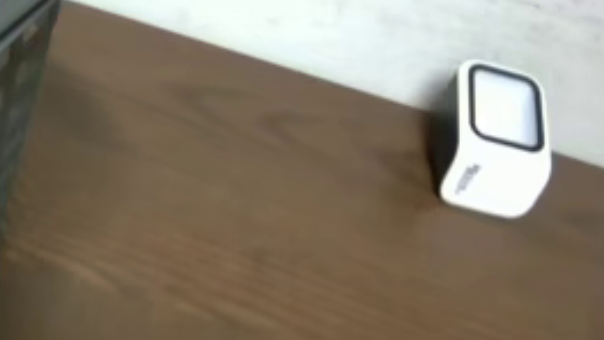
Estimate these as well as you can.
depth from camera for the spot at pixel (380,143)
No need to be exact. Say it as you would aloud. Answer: Seventy-four centimetres
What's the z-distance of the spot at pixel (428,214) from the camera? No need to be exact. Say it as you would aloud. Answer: Sixty-eight centimetres
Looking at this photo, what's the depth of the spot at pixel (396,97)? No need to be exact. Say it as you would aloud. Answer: Eighty-one centimetres
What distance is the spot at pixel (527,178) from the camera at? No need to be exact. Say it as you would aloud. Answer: Sixty-nine centimetres
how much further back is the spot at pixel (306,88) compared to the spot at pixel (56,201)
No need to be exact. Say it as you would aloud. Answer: Twenty-two centimetres
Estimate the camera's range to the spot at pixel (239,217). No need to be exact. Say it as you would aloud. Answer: Sixty centimetres
